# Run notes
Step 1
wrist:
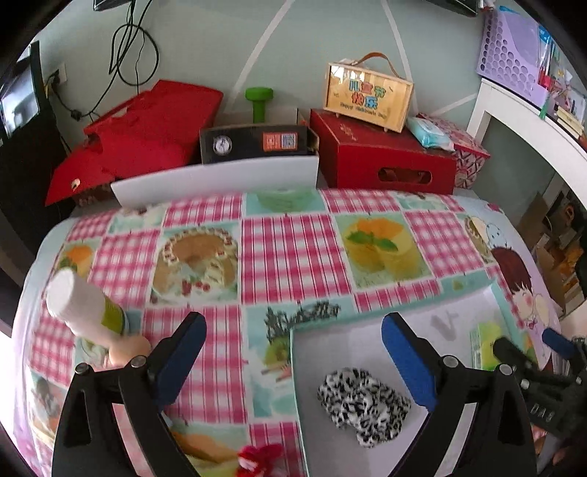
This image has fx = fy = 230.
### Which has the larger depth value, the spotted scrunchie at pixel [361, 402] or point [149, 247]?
Point [149, 247]

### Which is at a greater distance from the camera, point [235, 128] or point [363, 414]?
Point [235, 128]

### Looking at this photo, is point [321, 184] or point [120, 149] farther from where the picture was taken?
Point [321, 184]

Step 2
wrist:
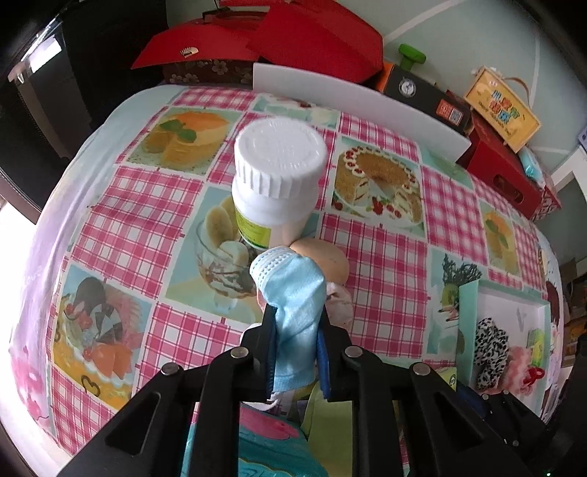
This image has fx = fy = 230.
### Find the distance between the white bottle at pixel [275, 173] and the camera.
Roughly 10.1 cm

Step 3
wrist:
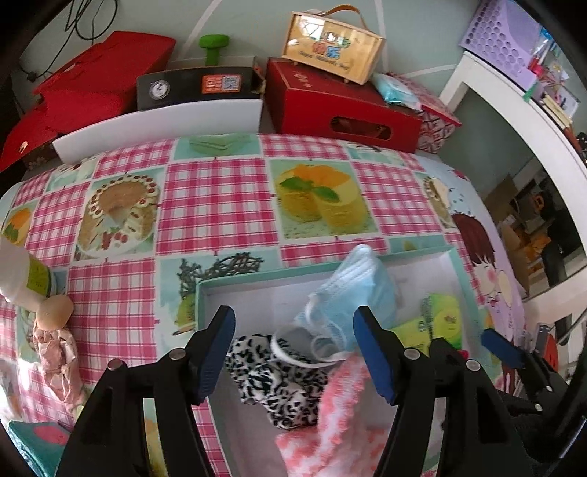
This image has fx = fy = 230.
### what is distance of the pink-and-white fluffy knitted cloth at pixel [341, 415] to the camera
Roughly 11.1 cm

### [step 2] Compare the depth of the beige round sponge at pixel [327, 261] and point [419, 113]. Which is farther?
Point [419, 113]

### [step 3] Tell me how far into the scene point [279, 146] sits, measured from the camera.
Roughly 27.9 cm

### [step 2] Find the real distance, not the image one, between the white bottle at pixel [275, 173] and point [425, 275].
Roughly 19.0 cm

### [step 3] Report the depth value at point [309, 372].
Roughly 14.3 cm

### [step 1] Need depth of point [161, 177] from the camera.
Roughly 33.5 cm

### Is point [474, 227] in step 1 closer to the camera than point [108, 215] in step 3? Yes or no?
No

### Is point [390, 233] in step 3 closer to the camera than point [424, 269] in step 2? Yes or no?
No

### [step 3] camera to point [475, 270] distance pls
Roughly 26.4 cm

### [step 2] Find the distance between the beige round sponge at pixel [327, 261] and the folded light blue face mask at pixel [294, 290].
Roughly 7.4 cm

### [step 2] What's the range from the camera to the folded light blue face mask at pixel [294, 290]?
Roughly 9.7 cm

